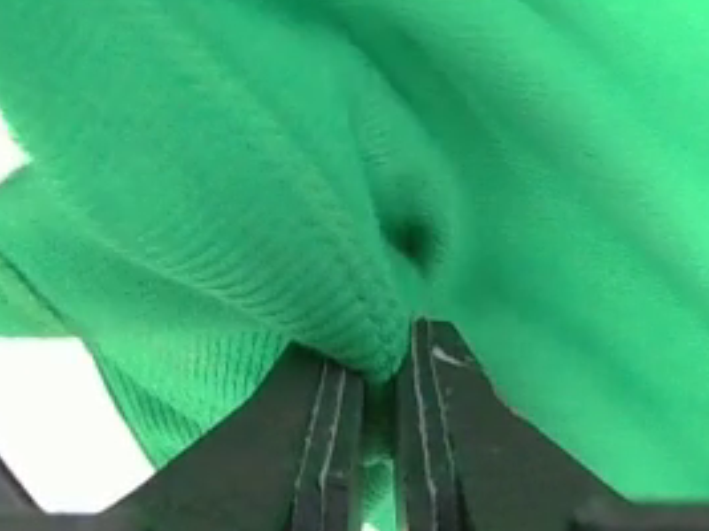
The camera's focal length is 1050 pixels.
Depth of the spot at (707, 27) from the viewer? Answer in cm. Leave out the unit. 17.8
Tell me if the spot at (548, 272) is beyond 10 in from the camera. Nope
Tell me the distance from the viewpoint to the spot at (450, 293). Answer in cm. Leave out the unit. 18.8
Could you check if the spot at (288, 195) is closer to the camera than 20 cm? Yep
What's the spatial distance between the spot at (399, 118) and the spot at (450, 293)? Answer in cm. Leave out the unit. 3.5
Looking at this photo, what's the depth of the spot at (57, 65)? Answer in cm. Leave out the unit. 13.5
